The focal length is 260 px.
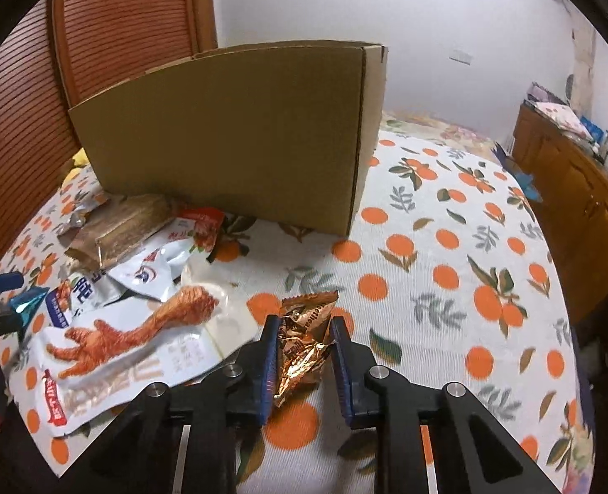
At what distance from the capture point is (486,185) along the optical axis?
0.758 feet

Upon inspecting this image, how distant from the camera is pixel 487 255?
16.3cm

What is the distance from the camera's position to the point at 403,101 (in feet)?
5.52

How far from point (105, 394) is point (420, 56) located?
7.149 feet

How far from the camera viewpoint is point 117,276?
13.8cm

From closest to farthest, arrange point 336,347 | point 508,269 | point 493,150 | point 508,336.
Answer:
1. point 336,347
2. point 508,336
3. point 508,269
4. point 493,150

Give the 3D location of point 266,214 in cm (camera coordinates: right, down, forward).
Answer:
(-2.8, -2.4, 18.8)

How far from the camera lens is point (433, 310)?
137mm

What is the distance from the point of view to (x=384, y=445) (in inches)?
1.82

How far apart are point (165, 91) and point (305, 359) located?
176 millimetres

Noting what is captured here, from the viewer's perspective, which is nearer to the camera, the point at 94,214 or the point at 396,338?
the point at 396,338

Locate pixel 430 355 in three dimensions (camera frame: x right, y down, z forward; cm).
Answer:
(6.8, 5.8, 11.7)

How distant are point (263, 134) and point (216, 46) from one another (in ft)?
7.60

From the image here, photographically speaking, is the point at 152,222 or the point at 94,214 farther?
the point at 94,214

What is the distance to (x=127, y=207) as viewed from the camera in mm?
172

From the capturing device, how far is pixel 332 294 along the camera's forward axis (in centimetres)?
12.9

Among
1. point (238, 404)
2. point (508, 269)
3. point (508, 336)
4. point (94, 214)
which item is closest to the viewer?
point (238, 404)

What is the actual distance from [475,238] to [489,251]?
1.6 centimetres

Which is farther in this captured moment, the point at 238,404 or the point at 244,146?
the point at 244,146

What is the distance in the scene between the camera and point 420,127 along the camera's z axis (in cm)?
105.9

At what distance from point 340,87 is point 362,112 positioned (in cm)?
1.8

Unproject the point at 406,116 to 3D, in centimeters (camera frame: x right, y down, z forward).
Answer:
(54.0, -69.1, 115.1)

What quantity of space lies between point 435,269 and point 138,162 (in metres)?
0.26
